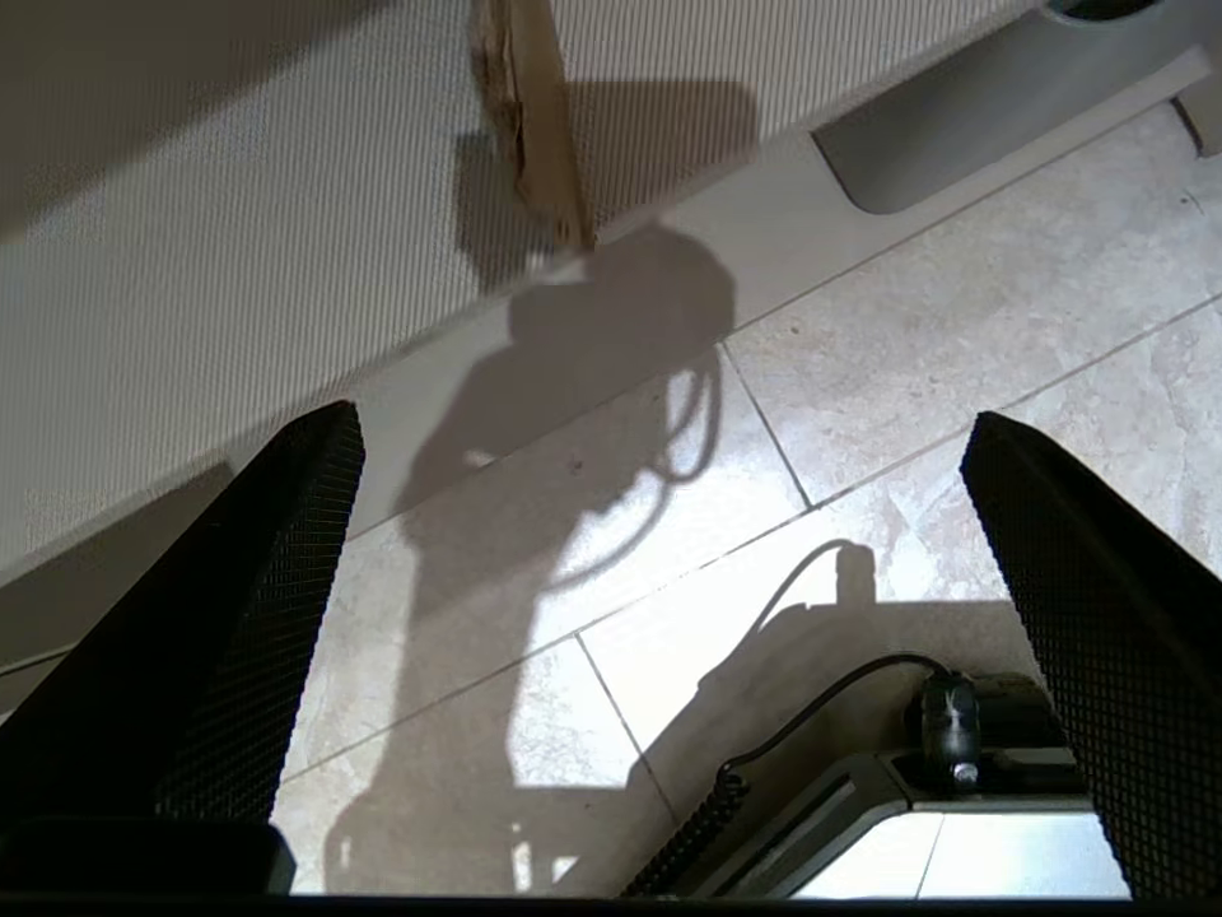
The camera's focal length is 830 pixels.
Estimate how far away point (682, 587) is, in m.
0.586
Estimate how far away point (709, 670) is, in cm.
58.9
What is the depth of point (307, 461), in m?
0.116
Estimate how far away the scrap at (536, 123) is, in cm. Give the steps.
True size ~ 1.6 cm
Edge pixels: (490, 132), (569, 117)
Apparent size = sqrt((569 - 490)**2 + (132 - 117)**2) = 80 px
Depth = focal length * true size / apparent size = 830 * 1.6 / 80 = 16.6 cm
